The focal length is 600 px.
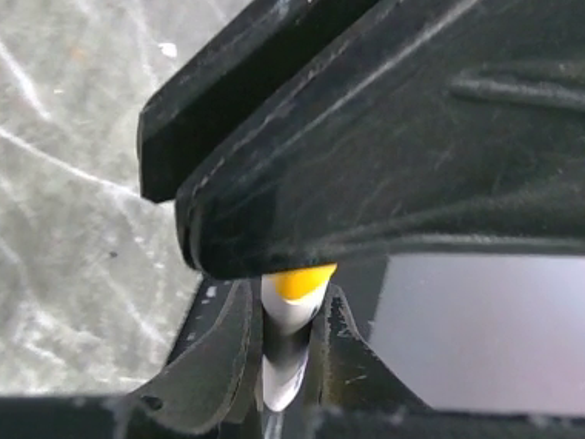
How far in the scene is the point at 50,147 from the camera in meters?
0.284

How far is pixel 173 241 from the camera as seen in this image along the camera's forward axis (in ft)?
1.033

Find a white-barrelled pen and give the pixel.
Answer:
(282, 365)

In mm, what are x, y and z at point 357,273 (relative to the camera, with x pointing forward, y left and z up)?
(388, -42, -35)

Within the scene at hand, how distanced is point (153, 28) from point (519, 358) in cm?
37.9

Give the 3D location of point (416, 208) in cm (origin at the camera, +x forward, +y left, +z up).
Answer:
(7.9, -1.6, 0.1)

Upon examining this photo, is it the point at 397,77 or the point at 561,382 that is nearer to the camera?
the point at 397,77

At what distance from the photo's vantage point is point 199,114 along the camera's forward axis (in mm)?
75

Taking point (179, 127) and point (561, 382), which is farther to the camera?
point (561, 382)

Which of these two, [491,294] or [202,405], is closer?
[202,405]

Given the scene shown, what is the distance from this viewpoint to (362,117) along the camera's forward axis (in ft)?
0.209

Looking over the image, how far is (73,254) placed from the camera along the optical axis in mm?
282

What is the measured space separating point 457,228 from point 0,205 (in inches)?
9.33

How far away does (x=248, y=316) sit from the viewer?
0.114 m

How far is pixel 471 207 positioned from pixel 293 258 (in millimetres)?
28

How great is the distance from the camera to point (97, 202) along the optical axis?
0.294 meters

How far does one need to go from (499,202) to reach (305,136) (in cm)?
3.8

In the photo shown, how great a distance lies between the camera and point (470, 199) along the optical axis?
0.272ft
